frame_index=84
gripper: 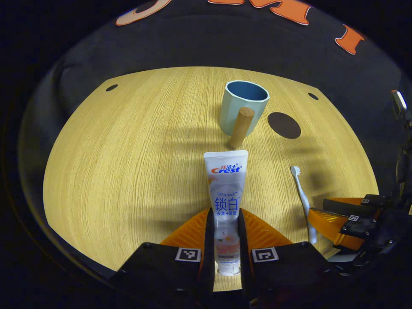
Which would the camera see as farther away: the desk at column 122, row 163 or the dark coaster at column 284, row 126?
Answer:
The dark coaster.
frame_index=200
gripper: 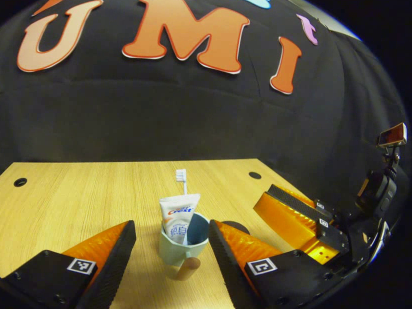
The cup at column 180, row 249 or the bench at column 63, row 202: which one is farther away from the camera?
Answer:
The bench.
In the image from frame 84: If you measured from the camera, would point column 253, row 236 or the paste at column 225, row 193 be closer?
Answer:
Point column 253, row 236.
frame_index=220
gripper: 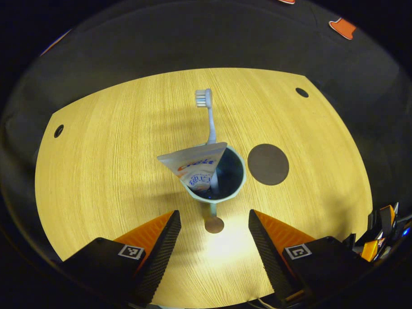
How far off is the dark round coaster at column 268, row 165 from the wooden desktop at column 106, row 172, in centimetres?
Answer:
About 33.5 centimetres.
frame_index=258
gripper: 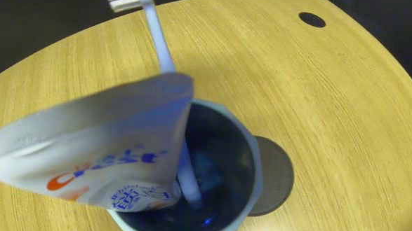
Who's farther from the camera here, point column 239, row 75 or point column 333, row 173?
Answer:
Point column 239, row 75.
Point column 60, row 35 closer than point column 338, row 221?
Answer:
Nope.
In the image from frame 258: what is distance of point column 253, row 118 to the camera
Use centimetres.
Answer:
About 29.2 centimetres.
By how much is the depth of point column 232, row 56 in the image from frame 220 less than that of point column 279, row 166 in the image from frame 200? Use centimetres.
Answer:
37.3 centimetres.
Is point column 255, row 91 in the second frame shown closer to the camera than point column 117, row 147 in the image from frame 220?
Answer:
Nope.
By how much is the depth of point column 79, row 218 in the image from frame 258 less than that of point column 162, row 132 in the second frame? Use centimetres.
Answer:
22.0 centimetres.
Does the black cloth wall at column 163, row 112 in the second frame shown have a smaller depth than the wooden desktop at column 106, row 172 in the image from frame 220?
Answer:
Nope.
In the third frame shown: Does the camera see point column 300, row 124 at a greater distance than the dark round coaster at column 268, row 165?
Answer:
Yep.
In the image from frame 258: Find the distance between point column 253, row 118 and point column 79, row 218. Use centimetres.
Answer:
About 27.2 centimetres.
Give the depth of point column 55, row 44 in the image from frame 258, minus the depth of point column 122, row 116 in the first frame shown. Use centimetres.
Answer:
8.7 centimetres.
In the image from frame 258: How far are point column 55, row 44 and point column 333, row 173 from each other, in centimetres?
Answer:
About 53.6 centimetres.
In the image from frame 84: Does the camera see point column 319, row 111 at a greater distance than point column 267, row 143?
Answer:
Yep.
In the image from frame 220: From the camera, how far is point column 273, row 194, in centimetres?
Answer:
About 24.9 centimetres.
